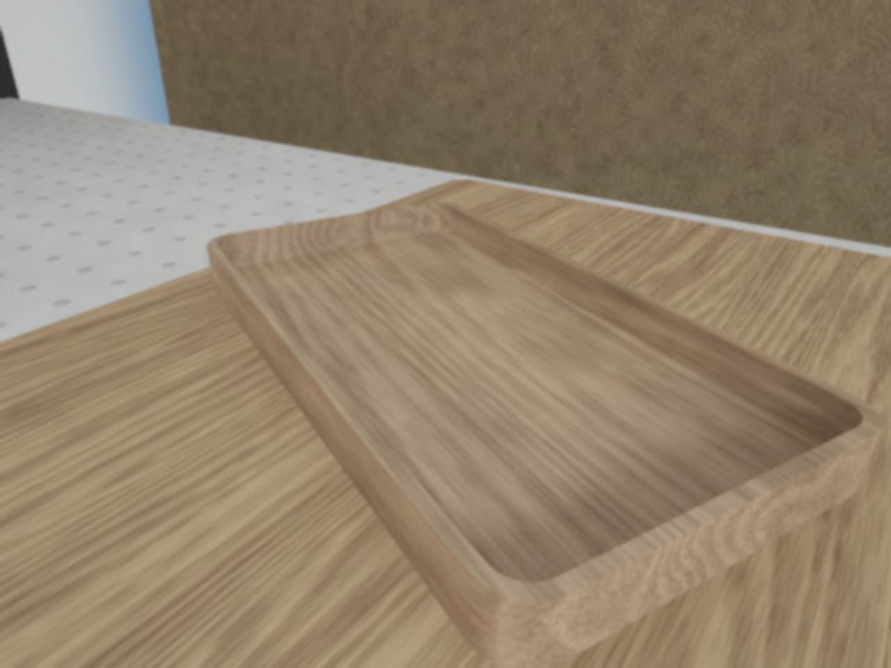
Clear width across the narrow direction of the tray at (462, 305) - 0.137 m
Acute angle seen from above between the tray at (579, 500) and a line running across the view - 59°
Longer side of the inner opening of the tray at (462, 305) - 0.262 m
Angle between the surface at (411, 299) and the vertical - 90°
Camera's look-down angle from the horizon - 27°
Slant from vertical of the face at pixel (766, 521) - 0°
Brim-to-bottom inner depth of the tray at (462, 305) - 0.018 m
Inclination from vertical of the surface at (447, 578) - 0°
